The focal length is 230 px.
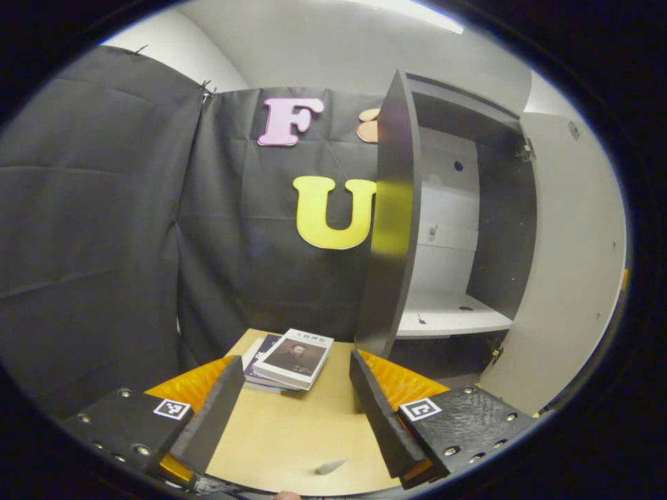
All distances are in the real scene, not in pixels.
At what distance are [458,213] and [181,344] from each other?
1.276 m

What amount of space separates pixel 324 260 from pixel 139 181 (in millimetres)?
787

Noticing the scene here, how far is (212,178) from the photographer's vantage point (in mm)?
780

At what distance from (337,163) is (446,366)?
3.021 feet

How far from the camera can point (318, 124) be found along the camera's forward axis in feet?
2.834

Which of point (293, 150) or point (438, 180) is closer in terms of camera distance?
point (438, 180)

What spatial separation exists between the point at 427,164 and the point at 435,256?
341 millimetres

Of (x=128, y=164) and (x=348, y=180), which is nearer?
(x=128, y=164)

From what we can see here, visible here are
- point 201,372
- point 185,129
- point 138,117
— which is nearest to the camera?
point 201,372

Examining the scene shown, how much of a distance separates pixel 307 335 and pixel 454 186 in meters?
0.774

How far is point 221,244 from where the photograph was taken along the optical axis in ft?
2.613

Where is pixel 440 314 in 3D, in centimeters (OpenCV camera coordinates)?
(27.4, 17.8, 49.2)

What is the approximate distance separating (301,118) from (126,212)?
863 mm

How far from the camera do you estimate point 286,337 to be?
67.9 cm

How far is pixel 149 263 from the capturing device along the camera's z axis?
60.3cm

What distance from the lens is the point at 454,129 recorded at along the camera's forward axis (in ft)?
1.858

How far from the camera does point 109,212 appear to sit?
42.0 centimetres

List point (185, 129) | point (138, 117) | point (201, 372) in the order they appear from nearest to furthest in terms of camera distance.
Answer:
1. point (201, 372)
2. point (138, 117)
3. point (185, 129)

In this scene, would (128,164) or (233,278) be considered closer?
(128,164)

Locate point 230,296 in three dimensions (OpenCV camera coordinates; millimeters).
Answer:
(-421, 222, 825)

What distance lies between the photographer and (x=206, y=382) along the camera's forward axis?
0.290 feet

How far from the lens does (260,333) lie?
0.838m

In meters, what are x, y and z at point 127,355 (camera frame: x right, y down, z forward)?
(-0.708, 0.436, 0.437)
